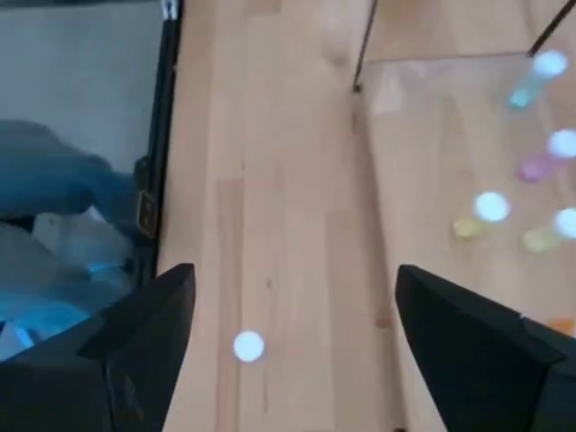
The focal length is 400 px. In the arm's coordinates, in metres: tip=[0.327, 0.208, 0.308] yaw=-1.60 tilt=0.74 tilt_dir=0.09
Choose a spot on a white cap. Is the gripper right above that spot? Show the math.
White cap: pixel (249, 348)
Where the gripper would land: (309, 346)
Offset right in the picture ~ -0.060 m
Offset up in the picture ~ -0.003 m
Picture right, in the arm's axes = (cos(yaw), sin(yaw)) = (cos(-1.60), sin(-1.60)) = (-0.029, -1.000)
Picture up, in the arm's axes = (-sin(yaw), cos(yaw)) = (1.000, -0.029)
Move = offset right * picture right + offset up * picture up = -0.060 * (-0.029, -1.000) + (-0.003) * (1.000, -0.029) = (-0.001, 0.060) m
Target = tip + move = (0.327, 0.208) + (-0.001, 0.060) = (0.326, 0.268) m
Length of the move = sqrt((-0.001)**2 + 0.060**2) = 0.060 m
Lined up (within 0.02 m)? 0.060 >= 0.02, so no
